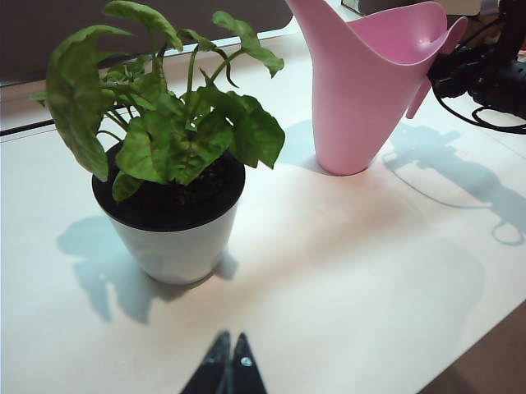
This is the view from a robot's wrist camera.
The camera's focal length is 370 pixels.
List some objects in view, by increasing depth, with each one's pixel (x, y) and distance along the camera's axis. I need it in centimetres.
1. potted green plant: [167, 167], 23.1 cm
2. black monitor: [30, 29], 57.7 cm

